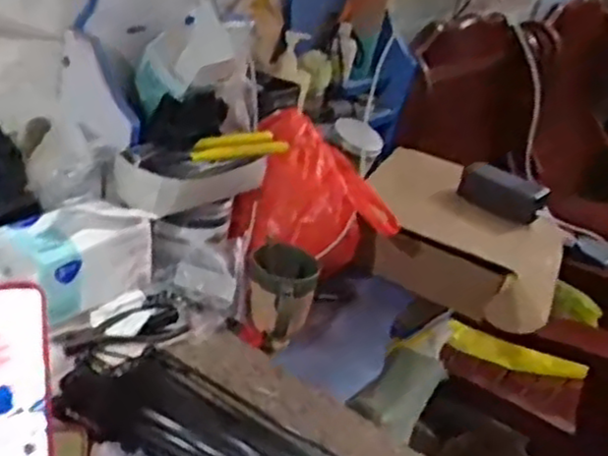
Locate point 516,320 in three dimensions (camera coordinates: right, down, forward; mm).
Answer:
(292, 129, 1041)

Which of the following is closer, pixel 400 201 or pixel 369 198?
pixel 369 198

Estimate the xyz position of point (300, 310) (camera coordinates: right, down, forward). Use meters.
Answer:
(-0.005, 0.100, 0.886)

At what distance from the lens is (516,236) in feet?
3.972

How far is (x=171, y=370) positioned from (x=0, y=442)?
257mm

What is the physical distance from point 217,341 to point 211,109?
0.278 m

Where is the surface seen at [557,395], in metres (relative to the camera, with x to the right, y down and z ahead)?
(0.582, 0.389, 1.744)

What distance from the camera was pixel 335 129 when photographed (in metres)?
1.195

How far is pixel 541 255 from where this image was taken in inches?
46.85

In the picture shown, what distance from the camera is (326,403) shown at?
72.6cm

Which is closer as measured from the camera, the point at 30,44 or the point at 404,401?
the point at 30,44

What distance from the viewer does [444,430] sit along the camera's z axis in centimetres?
152.9

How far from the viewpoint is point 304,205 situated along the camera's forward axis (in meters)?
0.935

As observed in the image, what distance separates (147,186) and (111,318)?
0.154 m

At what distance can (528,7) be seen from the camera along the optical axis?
6.968 ft

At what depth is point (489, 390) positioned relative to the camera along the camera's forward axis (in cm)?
152.8

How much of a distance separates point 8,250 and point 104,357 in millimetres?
144

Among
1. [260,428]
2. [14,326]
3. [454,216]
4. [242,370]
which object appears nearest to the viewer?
[14,326]

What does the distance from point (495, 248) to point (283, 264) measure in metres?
0.511

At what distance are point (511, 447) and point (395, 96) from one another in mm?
733

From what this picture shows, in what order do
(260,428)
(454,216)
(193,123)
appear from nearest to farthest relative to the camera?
(260,428)
(193,123)
(454,216)

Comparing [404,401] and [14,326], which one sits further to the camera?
[404,401]

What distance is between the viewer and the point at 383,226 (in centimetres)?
97.5
